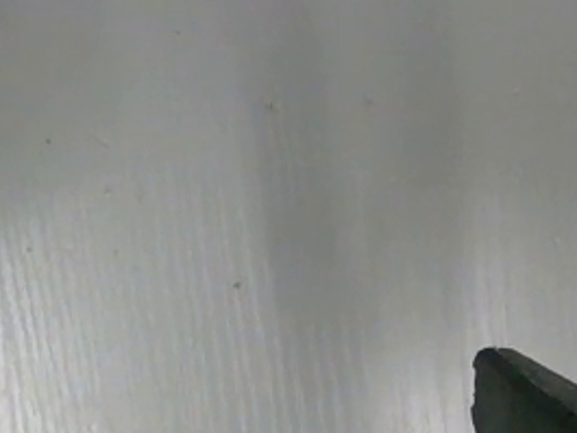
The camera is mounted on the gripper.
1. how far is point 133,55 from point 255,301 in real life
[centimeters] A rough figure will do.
8 cm
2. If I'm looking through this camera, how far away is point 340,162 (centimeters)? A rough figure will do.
26 cm
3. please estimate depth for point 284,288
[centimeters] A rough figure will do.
26 cm
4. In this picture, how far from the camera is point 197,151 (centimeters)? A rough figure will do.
26 cm
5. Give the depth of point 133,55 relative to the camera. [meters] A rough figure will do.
0.26 m
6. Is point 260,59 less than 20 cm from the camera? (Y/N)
N
